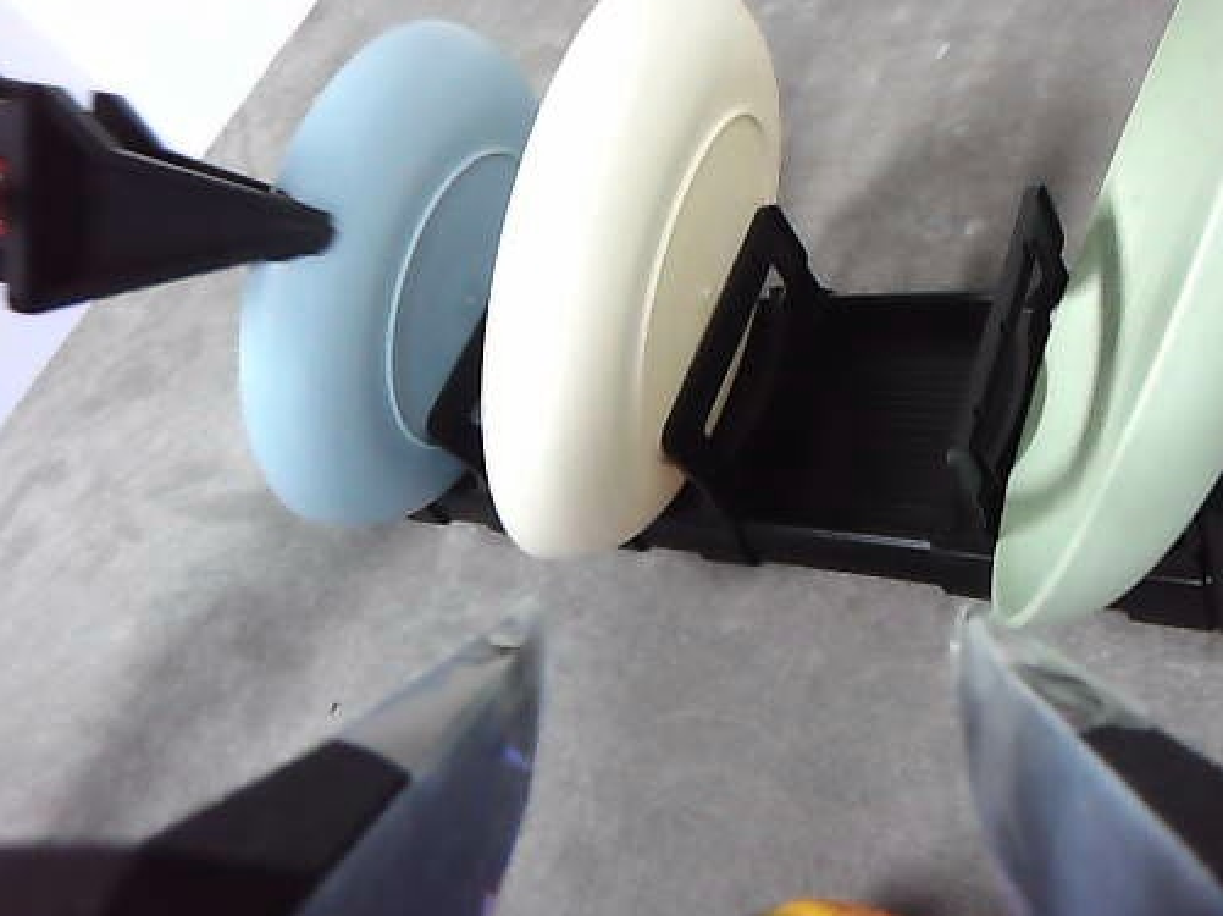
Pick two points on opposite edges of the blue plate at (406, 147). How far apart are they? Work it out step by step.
True size ≈ 18.4 cm
Edge pixels: (324, 518), (426, 23)
Size in the image = √((426 - 324)² + (518 - 23)²) = 505 px
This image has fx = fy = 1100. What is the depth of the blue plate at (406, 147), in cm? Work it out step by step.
Depth = focal length · true size / size in the image = 1100 · 18.4 / 505 = 40.1 cm
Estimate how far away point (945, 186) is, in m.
0.47
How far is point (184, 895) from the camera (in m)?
0.06
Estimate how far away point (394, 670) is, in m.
0.47
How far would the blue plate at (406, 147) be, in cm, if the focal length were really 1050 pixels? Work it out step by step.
Depth = focal length · true size / size in the image = 1050 · 18.4 / 505 = 38.3 cm
